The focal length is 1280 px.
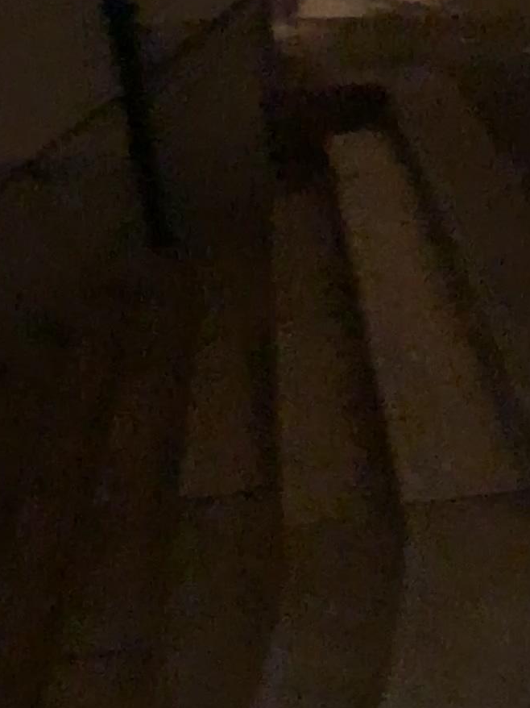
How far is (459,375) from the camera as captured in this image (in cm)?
357

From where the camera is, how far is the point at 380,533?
3199 millimetres

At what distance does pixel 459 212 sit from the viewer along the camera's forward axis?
446 cm

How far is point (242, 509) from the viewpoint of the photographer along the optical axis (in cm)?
369

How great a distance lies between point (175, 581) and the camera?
3.58 metres

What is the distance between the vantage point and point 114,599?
3.74 meters

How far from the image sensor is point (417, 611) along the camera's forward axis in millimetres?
2770

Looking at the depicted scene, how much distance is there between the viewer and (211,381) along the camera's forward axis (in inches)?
184

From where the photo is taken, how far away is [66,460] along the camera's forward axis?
15.9 feet
